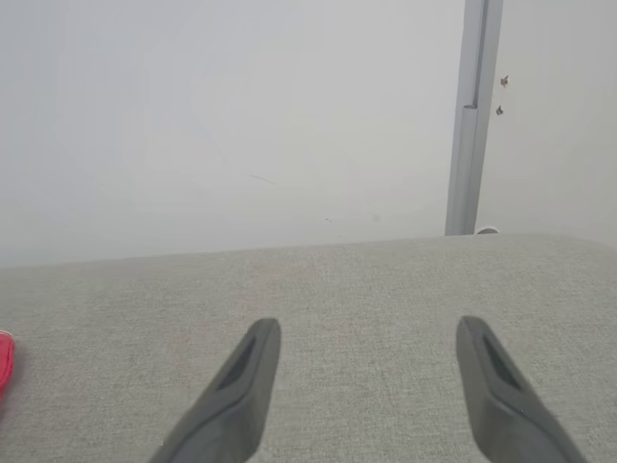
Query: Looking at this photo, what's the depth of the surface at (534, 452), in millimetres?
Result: Somewhere near 63 mm.
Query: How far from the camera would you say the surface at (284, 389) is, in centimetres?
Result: Looks like 25.6 cm.
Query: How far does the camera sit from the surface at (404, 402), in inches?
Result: About 9.5 in from the camera.
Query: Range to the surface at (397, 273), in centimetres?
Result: 37.1 cm.
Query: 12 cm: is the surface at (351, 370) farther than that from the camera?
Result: yes
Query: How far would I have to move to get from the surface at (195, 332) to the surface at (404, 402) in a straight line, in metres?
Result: Around 0.153 m, point to point.
